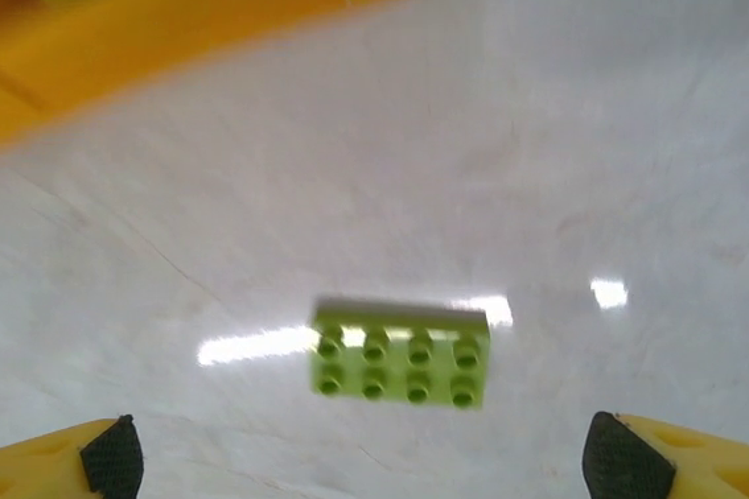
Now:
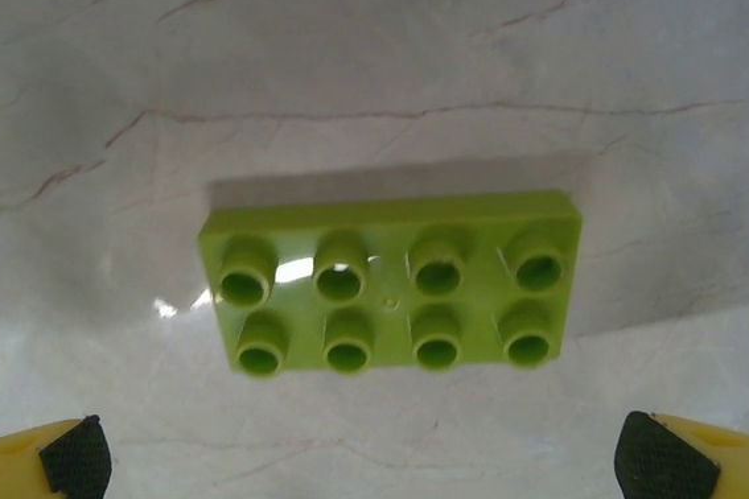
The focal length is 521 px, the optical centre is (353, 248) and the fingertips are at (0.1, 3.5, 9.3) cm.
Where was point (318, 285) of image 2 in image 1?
[363, 353]
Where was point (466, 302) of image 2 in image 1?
[433, 372]
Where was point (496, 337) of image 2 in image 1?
[448, 392]
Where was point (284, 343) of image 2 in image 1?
[342, 381]
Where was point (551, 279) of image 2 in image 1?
[473, 364]
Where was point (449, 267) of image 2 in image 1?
[425, 353]
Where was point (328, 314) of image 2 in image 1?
[365, 369]
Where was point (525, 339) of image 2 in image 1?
[461, 394]
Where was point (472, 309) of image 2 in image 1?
[436, 375]
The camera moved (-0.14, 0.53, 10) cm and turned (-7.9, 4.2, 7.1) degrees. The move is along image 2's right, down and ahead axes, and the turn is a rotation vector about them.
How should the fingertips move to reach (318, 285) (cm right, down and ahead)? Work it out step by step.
In image 1: (363, 353)
Lens distortion: small, but there's too little parallax to triangulate reliably
Depth ≈ 8.6 cm
Right of the camera = (x − centre x) × depth ÷ focal length = (318 − 353) × 8.6 ÷ 521 = -0.6 cm
Down from the camera = (y − centre y) × depth ÷ focal length = (285 − 248) × 8.6 ÷ 521 = 0.6 cm
Offset = (right, down, depth) − fingertips = (-0.6, 0.6, 8.6) − (0.1, 3.5, 9.3) = (-0.7, -2.9, -0.7) cm
Between the fingers? no
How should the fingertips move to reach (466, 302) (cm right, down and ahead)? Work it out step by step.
In image 1: (433, 372)
Lens distortion: small
With the camera's turn undone = (433, 372) rotated by (7.9, -4.2, -7.1) degrees = (403, 289)
Disparity in x = 403 − 466 = -63 px
Pixels from centre = 403 − 353 = 50 px
Depth = (focal length × move right − pixels from centre × move ahead) ÷ disparity = (521 × (-0.14) − 50 × 10) ÷ (-63) = (-72.94 − 500) ÷ (-63) = -572.94 ÷ (-63) = 9.1 cm
Right of the camera = (x − centre x) × depth ÷ focal length = (466 − 353) × 9.1 ÷ 521 = 2.0 cm
Down from the camera = (y − centre y) × depth ÷ focal length = (302 − 248) × 9.1 ÷ 521 = 0.9 cm
Offset = (right, down, depth) − fingertips = (2.0, 0.9, 9.1) − (0.1, 3.5, 9.3) = (1.9, -2.6, -0.2) cm
Between the fingers? no
